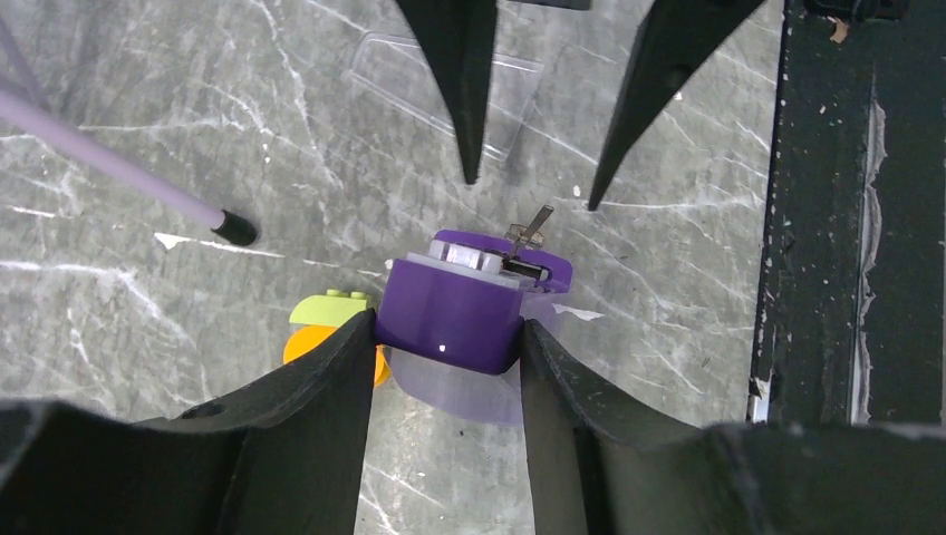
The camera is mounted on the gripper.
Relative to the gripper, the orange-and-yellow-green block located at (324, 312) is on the left.
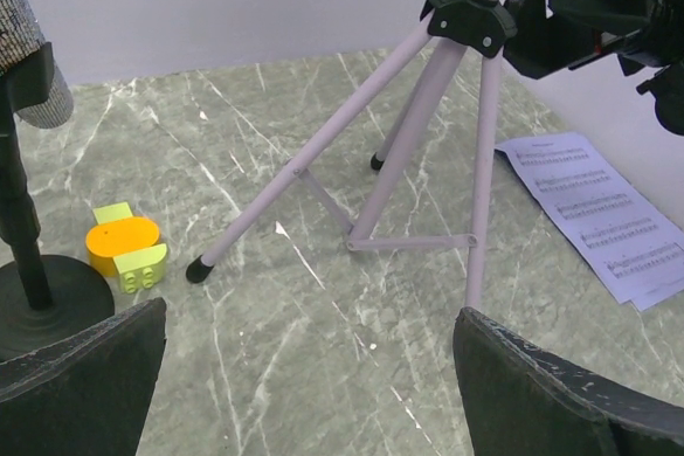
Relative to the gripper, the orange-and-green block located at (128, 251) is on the left.
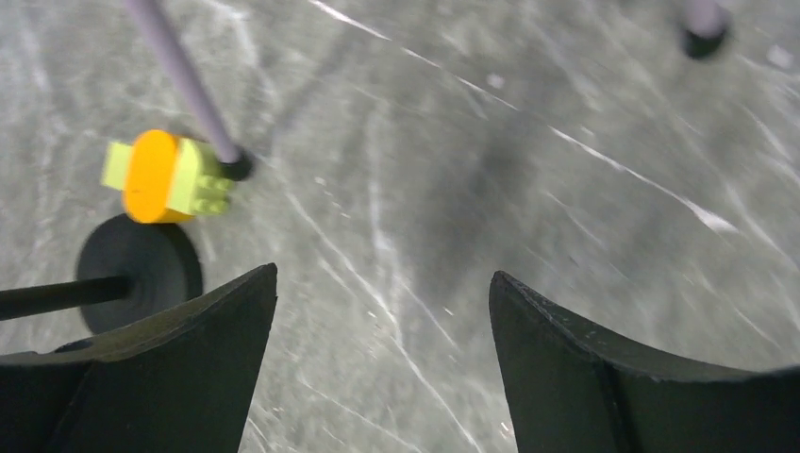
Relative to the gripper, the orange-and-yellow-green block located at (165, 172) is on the left.
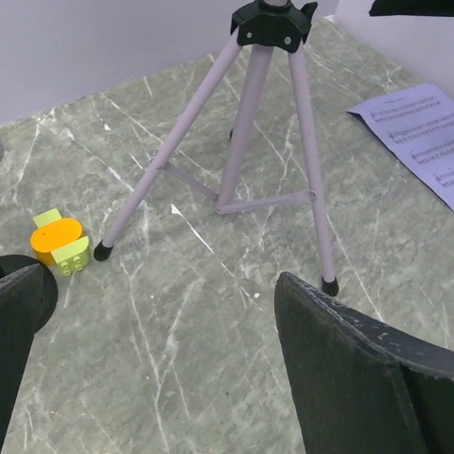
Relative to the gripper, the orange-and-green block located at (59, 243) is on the left.
